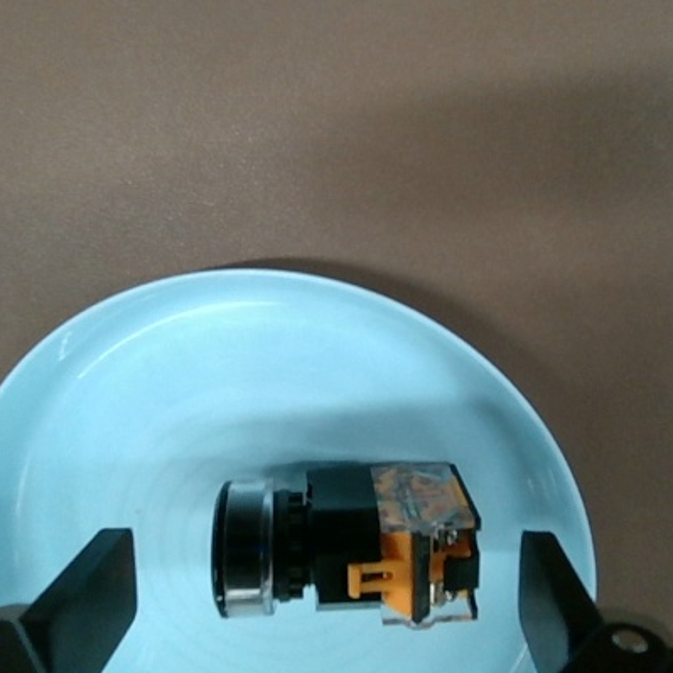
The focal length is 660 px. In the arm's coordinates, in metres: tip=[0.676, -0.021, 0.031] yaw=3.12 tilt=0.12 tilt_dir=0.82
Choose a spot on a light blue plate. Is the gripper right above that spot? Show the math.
Light blue plate: pixel (78, 397)
Where the gripper would land: (327, 566)
Offset right in the image ≈ -0.075 m
Offset up in the image ≈ 0.036 m
Image right, in the arm's axes = (cos(yaw), sin(yaw)) = (cos(3.12), sin(3.12)) = (-1.000, 0.022)
Image up, in the arm's axes = (-sin(yaw), cos(yaw)) = (-0.022, -1.000)
Move = offset right × image right + offset up × image up = -0.075 × (-1.000, 0.022) + 0.036 × (-0.022, -1.000) = (0.074, -0.038) m
Target = tip + move = (0.676, -0.021) + (0.074, -0.038) = (0.750, -0.059) m
Distance to move = √(0.074² + (-0.038)²) = 0.083 m
Lined up (within 0.02 m)? 0.083 ≥ 0.02, so no
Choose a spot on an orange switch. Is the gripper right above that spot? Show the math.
Orange switch: pixel (351, 557)
Where the gripper would land: (327, 566)
Offset right in the image ≈ 0.007 m
Offset up in the image ≈ 0.005 m
Image right, in the arm's axes = (cos(yaw), sin(yaw)) = (cos(3.12), sin(3.12)) = (-1.000, 0.022)
Image up, in the arm's axes = (-sin(yaw), cos(yaw)) = (-0.022, -1.000)
Move = offset right × image right + offset up × image up = 0.007 × (-1.000, 0.022) + 0.005 × (-0.022, -1.000) = (-0.007, -0.005) m
Target = tip + move = (0.676, -0.021) + (-0.007, -0.005) = (0.669, -0.026) m
Distance to move = √((-0.007)² + (-0.005)²) = 0.009 m
Lined up (within 0.02 m)? 0.009 < 0.02, so yes
